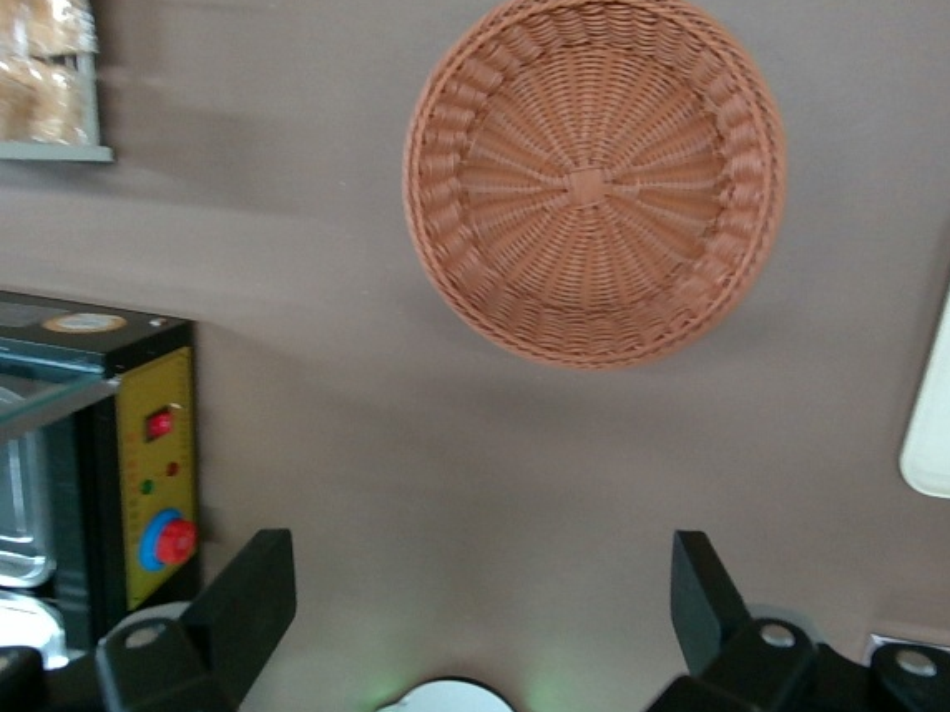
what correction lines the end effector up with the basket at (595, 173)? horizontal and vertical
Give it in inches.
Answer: 2.5 in to the right; 4.8 in up
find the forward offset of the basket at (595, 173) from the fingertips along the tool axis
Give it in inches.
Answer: about 15.7 in
